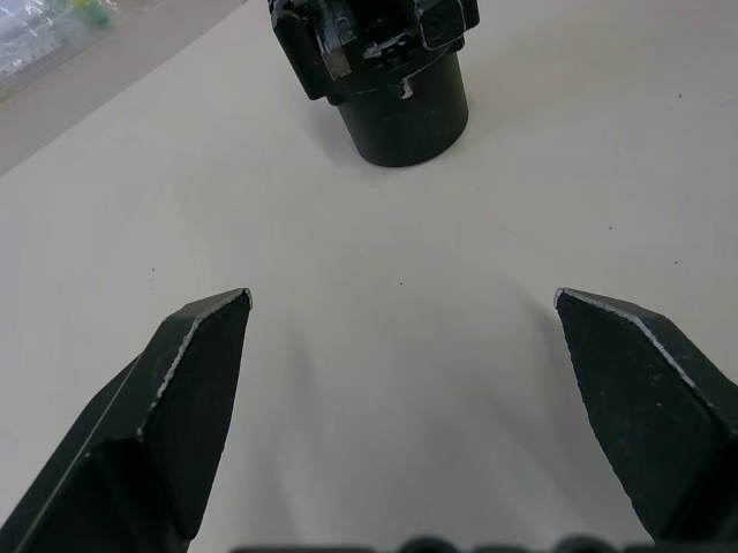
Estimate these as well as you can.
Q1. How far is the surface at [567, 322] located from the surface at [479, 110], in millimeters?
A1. About 113 mm.

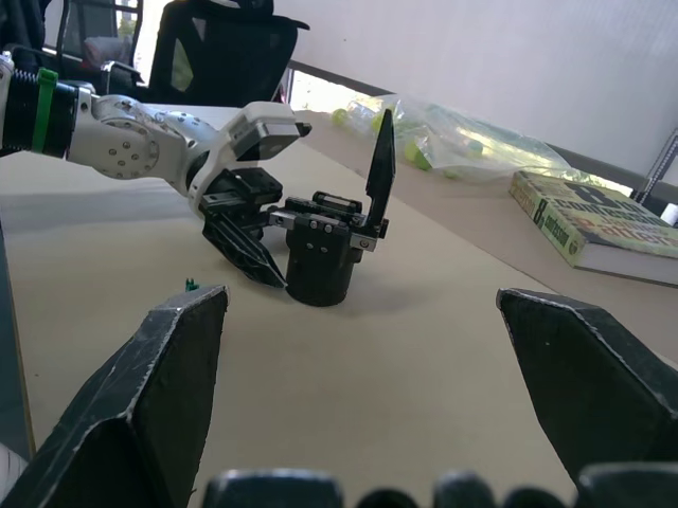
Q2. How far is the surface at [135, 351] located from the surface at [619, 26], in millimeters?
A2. About 957 mm.

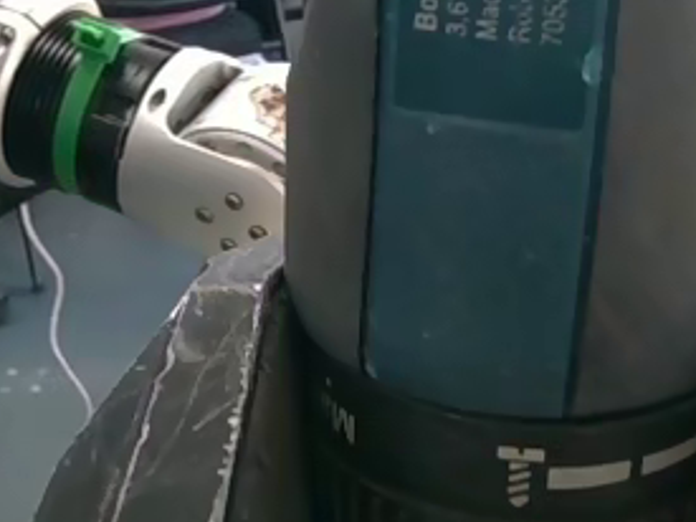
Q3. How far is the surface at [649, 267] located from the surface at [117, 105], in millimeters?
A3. About 243 mm.

